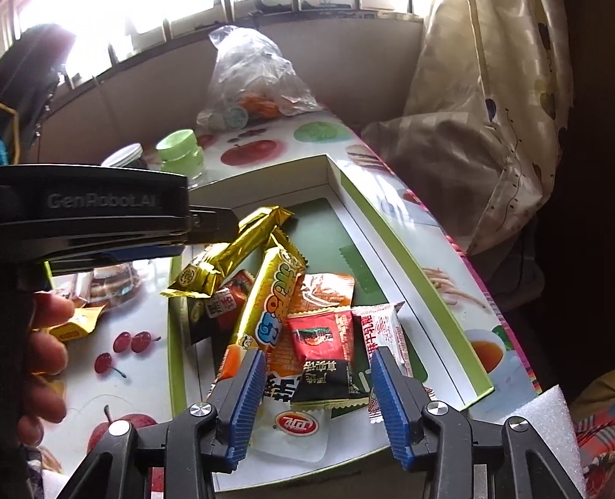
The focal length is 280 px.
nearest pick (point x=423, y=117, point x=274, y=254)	point x=274, y=254
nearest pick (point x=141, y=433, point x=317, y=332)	point x=141, y=433
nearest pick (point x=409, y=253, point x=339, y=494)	point x=339, y=494
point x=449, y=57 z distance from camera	19 inches
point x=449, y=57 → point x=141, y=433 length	29 inches
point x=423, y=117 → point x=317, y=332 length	21 inches
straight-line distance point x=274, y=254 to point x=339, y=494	6 inches
